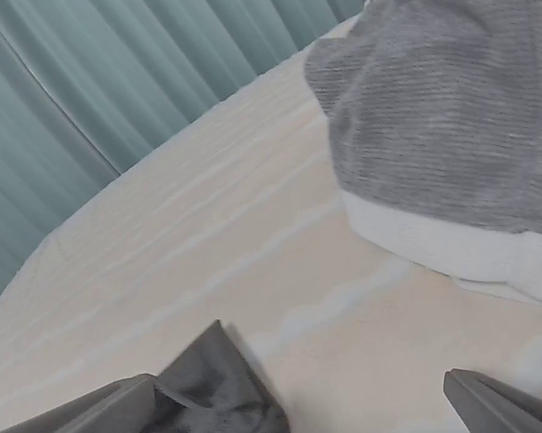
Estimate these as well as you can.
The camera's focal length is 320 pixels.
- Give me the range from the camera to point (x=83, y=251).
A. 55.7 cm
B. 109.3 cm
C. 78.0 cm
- A. 55.7 cm
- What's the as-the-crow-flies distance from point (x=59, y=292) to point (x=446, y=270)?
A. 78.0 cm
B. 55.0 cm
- B. 55.0 cm
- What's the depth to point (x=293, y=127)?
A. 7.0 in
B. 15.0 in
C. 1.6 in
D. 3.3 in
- B. 15.0 in
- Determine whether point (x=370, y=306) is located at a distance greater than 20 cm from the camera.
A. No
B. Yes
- A. No
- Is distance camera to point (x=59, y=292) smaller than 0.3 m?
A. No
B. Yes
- A. No
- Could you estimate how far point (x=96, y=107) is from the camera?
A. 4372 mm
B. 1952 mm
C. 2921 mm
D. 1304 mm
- D. 1304 mm
